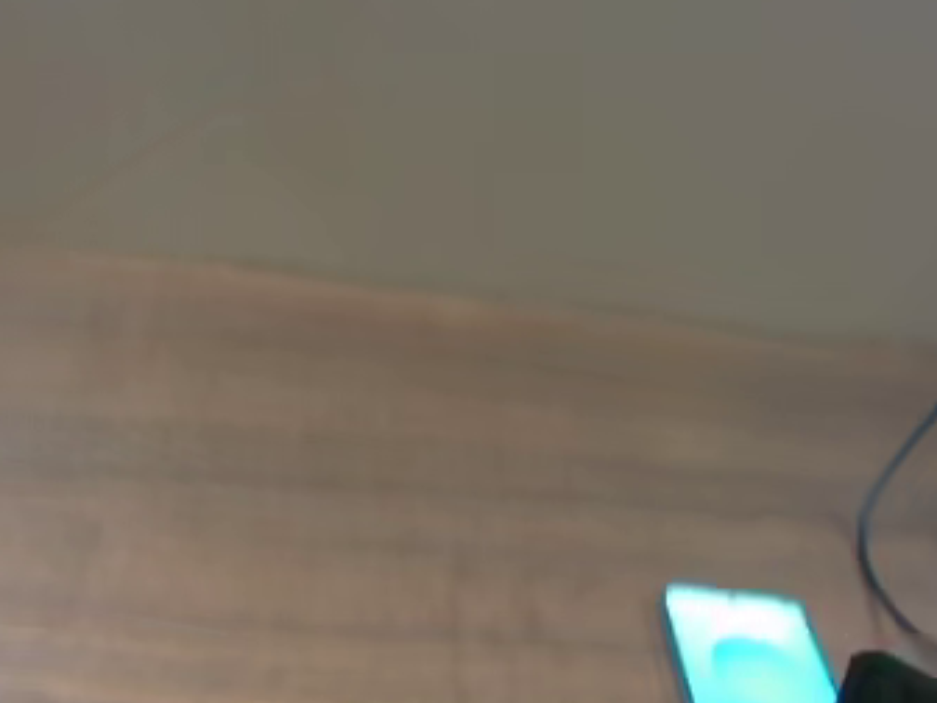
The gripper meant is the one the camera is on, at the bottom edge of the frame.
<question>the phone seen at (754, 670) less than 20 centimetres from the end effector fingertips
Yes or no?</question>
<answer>no</answer>
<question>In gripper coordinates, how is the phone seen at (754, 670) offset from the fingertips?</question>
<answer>15.2 centimetres right; 21.3 centimetres down; 22.5 centimetres forward</answer>
